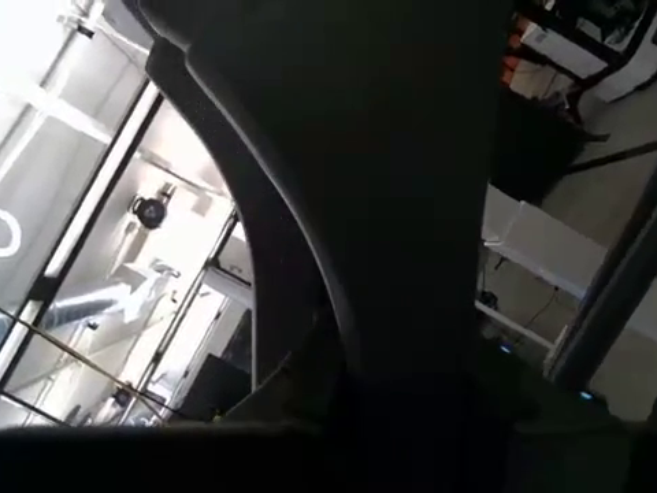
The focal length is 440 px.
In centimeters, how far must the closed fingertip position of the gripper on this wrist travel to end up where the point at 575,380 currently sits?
6.3

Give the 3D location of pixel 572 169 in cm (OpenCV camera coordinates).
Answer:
(178.5, -56.5, 314.0)

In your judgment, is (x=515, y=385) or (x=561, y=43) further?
(x=561, y=43)

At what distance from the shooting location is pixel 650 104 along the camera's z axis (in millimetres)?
2573

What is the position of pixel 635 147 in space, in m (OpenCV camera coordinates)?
(1.813, -0.586, 2.510)

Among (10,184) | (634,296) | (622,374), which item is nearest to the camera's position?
(634,296)

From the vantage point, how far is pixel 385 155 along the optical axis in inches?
2.76

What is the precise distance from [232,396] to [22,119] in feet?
6.188

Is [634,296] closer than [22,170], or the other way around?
[634,296]

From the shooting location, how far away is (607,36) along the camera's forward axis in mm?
2754

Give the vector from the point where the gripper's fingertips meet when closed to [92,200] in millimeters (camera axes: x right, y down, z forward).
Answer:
(-1126, -236, 2024)

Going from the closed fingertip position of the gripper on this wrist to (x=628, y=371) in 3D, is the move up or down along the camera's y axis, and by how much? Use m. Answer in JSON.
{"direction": "down", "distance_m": 0.506}

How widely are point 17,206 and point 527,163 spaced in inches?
133.96

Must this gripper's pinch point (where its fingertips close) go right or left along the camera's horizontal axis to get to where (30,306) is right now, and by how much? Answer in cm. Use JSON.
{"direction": "left", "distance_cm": 138.8}

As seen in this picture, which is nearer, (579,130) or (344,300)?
(344,300)

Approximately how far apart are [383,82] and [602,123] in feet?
11.972

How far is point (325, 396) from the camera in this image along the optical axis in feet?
0.208

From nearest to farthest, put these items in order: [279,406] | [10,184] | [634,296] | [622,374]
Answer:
[279,406] → [634,296] → [622,374] → [10,184]

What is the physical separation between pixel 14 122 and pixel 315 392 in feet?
9.758

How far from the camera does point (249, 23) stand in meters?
0.071

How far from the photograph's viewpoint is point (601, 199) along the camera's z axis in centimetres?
259.4

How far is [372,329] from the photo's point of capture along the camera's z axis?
0.074 m

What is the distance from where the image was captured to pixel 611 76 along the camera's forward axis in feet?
9.248

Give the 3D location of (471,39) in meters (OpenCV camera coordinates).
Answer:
(0.021, -0.031, 0.065)

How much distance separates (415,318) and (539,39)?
11.239 feet

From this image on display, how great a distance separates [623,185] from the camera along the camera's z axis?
244.0cm

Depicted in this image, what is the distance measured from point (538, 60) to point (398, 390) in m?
3.612
